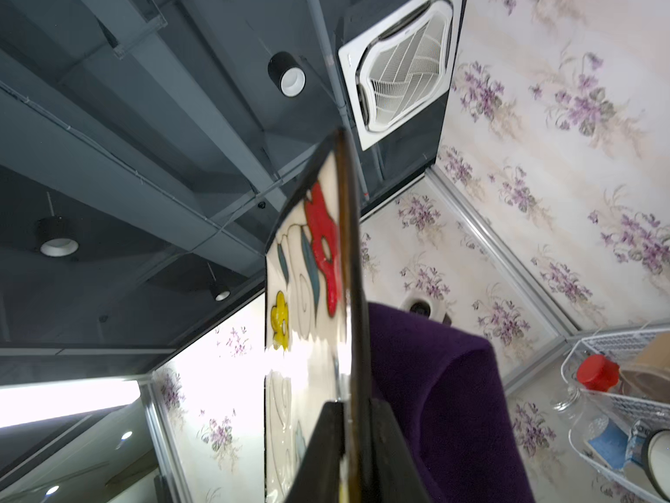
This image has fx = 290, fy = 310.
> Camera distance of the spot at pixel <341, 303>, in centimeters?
9.2 cm
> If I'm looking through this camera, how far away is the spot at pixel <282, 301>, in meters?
0.188 m
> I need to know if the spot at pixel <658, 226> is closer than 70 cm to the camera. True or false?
True
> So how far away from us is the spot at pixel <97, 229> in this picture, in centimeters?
266.8 cm
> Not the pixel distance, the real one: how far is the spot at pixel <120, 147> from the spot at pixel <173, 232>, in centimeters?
70.8 cm
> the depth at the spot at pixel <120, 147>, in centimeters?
209.5 cm
